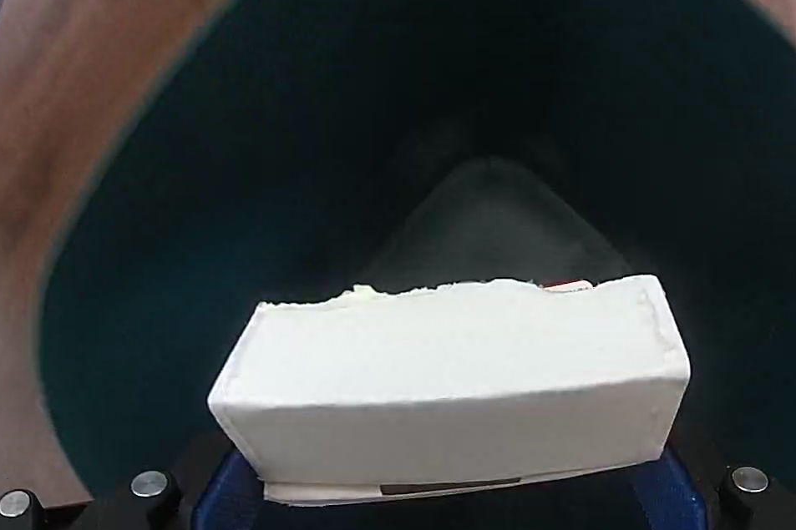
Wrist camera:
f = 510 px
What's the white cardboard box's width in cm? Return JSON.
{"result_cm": 3.4}
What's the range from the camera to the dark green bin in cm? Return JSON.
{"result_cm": 11.9}
